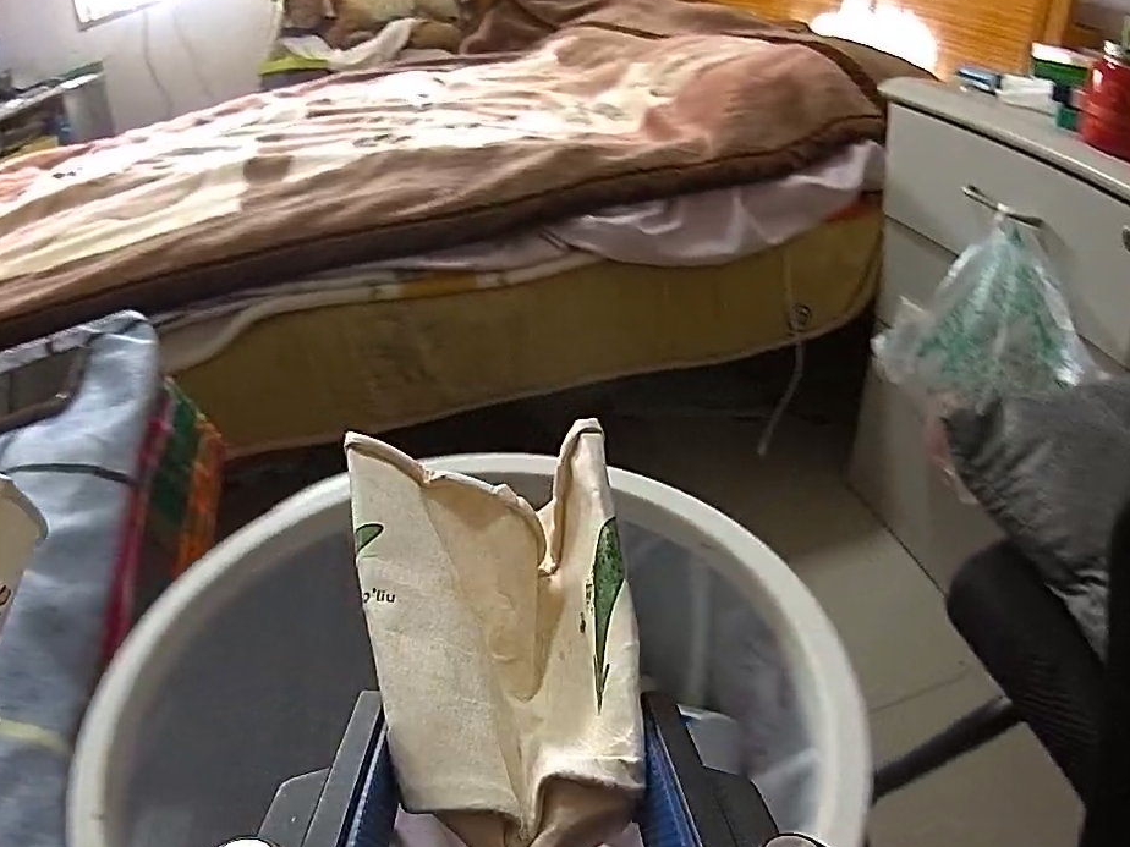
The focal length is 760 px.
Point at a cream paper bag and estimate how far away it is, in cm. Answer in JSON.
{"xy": [500, 608], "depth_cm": 12.3}
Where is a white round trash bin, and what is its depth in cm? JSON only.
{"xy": [235, 686], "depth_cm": 26.7}
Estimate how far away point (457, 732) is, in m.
0.104
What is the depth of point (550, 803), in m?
0.101
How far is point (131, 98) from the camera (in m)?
2.230
